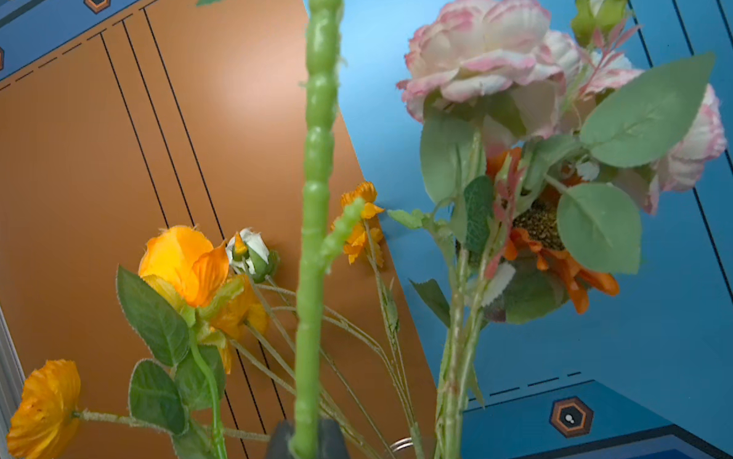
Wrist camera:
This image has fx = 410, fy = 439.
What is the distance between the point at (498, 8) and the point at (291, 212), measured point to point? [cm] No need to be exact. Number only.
39
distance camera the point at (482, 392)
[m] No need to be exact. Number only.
0.54
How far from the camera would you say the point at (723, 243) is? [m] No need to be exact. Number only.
0.49
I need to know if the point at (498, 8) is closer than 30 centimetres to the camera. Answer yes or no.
yes
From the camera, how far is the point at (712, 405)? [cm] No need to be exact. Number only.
52
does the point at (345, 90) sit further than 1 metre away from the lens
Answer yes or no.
no
